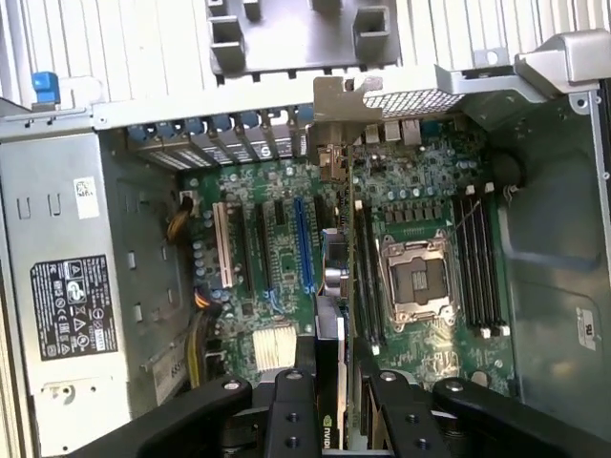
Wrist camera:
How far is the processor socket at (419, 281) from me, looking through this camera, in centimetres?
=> around 39.1 centimetres
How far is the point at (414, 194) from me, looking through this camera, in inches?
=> around 15.1 inches
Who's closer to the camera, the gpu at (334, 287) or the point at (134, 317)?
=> the gpu at (334, 287)
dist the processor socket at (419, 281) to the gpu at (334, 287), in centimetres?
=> around 24.6 centimetres
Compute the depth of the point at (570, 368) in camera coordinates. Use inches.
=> around 12.2 inches
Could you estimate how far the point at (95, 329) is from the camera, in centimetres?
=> around 24.6 centimetres
